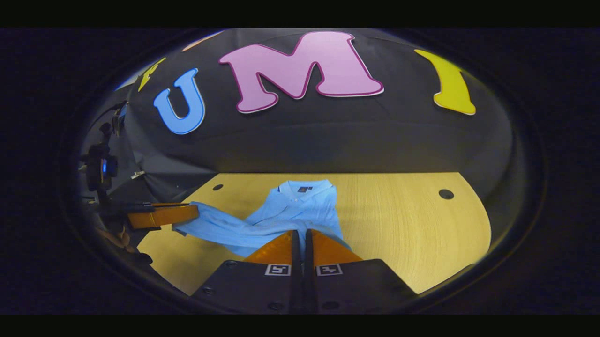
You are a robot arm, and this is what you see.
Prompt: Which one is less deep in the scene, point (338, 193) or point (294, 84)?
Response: point (294, 84)

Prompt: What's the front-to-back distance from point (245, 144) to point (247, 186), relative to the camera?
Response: 9.1 cm

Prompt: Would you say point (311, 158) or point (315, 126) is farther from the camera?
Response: point (311, 158)

